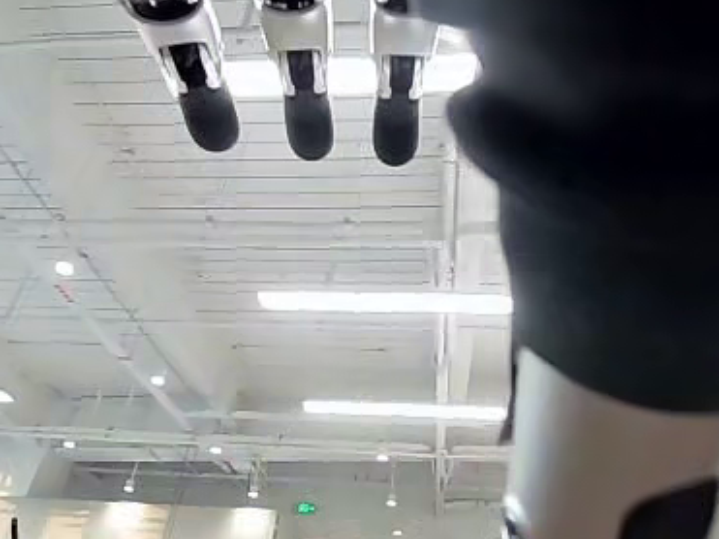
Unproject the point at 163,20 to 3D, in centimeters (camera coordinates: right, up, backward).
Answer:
(-4.6, 5.9, -14.1)

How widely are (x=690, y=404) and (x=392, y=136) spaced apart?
131 millimetres

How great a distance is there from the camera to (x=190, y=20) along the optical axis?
0.145m

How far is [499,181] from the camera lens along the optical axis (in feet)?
0.193

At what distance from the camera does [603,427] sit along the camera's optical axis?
0.063 meters

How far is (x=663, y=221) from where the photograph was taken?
2.04 inches

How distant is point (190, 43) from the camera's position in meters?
0.153

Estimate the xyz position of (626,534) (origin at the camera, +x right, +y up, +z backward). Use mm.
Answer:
(31, -30, -67)

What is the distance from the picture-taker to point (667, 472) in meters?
0.064

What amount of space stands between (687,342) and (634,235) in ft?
0.044

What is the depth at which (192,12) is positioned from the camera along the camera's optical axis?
0.142 meters

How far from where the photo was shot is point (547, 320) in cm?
6.2

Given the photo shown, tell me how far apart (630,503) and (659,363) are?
1.7cm

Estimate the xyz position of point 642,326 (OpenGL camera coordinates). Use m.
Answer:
(0.028, -0.006, -0.057)

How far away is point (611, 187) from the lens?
0.171 feet
